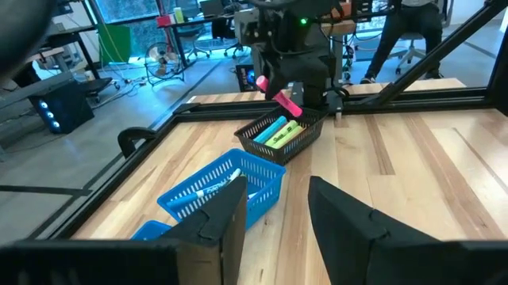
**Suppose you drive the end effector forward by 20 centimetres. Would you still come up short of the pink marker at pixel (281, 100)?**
yes

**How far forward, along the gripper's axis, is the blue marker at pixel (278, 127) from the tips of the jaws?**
~41.1 centimetres

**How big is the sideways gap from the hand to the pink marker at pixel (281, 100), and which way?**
3.3 centimetres to the right

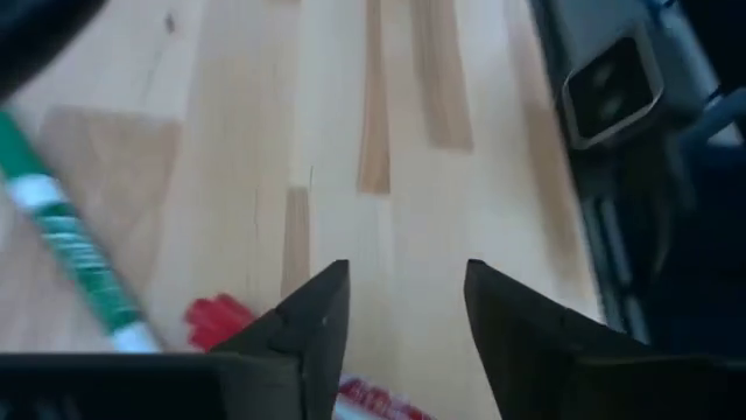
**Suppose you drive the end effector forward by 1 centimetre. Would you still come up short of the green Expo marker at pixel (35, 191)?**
yes

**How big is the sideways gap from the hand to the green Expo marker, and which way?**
12.6 centimetres to the left

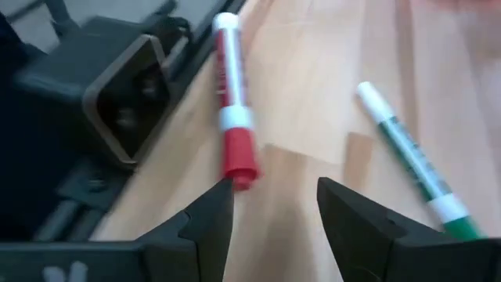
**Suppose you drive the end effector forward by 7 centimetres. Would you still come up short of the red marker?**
no

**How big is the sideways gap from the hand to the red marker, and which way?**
1.9 centimetres to the left

